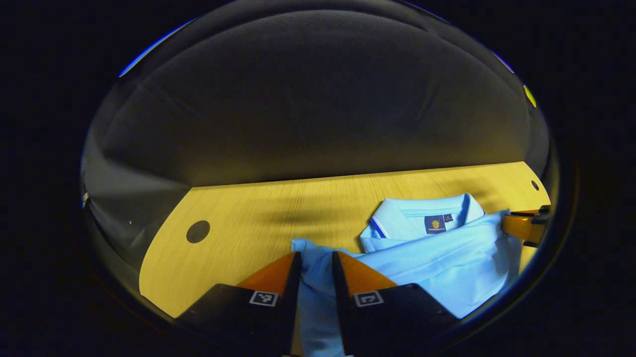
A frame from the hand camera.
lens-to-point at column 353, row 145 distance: 20.6 centimetres
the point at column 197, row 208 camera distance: 25.8 centimetres
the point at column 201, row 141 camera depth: 18.5 centimetres
